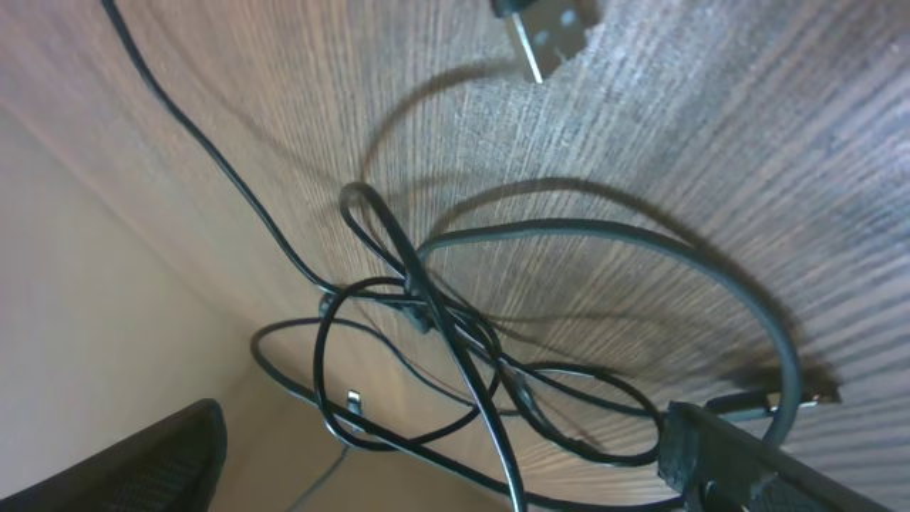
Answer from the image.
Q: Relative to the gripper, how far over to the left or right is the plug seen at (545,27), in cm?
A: 1.7 centimetres right.
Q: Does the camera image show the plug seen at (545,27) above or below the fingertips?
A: Above.
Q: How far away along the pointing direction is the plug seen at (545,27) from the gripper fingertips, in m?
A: 0.018 metres.
